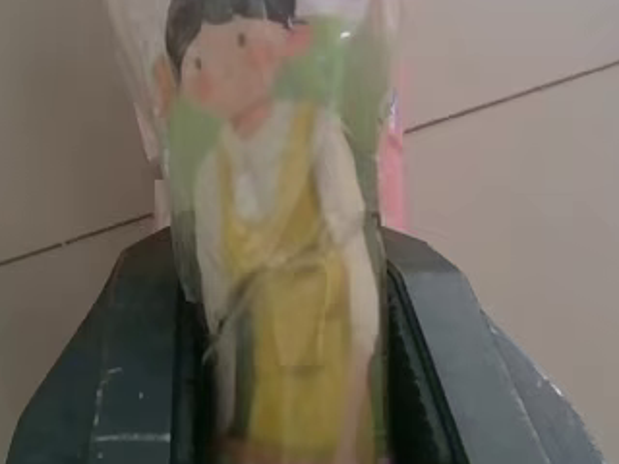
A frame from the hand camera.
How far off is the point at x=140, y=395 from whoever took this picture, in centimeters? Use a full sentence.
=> The distance between the lens and the point at x=140, y=395 is 6.1 centimetres.
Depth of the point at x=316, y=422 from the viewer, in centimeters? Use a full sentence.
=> The estimated depth of the point at x=316, y=422 from the camera is 6.2 centimetres.
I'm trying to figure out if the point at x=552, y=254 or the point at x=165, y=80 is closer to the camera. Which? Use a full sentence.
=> Of the point at x=552, y=254 and the point at x=165, y=80, the lower depth value goes to the point at x=165, y=80.
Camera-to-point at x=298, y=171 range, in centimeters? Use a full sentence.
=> In this image, the depth of the point at x=298, y=171 is roughly 6.4 centimetres.
